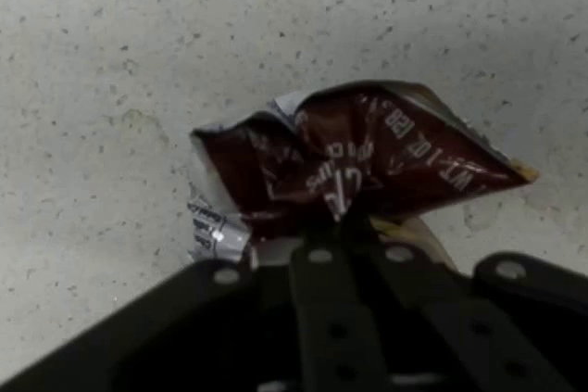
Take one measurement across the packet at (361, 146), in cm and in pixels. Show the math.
Physical size ≈ 3.0 cm
Opposite edges: (349, 82), (375, 214)
Apparent size = √((375 − 349)² + (214 − 82)²) = 135 px
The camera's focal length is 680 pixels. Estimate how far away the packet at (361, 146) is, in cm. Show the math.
Distance = focal length × physical size ÷ apparent size = 680 × 3.0 ÷ 135 = 15.1 cm
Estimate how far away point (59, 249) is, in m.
0.290
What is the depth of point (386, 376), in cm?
8.9
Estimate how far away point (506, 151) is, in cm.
26.0
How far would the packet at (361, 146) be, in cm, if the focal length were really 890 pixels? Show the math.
Distance = focal length × physical size ÷ apparent size = 890 × 3.0 ÷ 135 = 19.8 cm
